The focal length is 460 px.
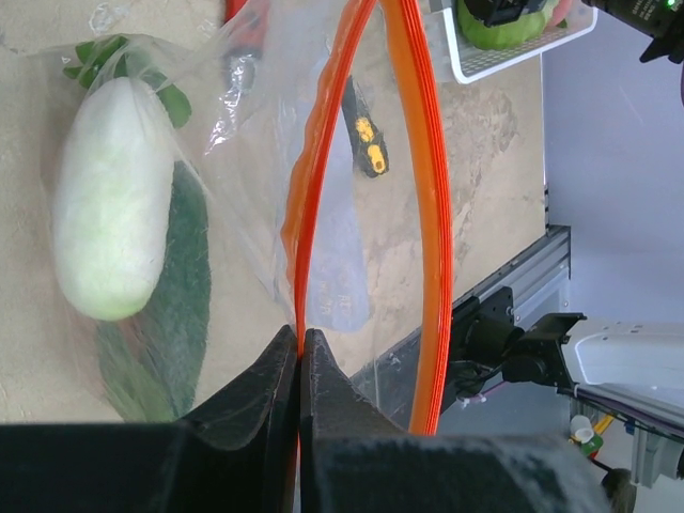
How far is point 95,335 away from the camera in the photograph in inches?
12.71

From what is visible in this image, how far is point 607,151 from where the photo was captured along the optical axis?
69.7cm

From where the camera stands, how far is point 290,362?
4.28 inches

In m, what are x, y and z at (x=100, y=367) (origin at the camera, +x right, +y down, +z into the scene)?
(-0.176, 0.081, 0.329)

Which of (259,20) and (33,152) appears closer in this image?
(33,152)

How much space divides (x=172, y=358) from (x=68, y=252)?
14.7cm

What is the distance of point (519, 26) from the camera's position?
471 millimetres

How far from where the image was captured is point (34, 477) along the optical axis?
0.097 ft

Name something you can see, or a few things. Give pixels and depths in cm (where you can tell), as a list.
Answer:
- white radish [110, 198]: 22.4 cm
- zipper [429, 214]

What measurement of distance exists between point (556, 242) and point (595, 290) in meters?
0.117

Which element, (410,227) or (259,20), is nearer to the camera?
(259,20)

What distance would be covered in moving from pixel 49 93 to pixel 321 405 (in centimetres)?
29.7

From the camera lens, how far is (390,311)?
0.533 meters

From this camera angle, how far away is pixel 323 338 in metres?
0.131

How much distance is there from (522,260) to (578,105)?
24.7cm

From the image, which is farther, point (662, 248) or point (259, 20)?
point (662, 248)

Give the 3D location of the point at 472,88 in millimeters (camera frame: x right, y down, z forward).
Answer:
(158, -203, 562)

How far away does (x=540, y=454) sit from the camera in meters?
0.032
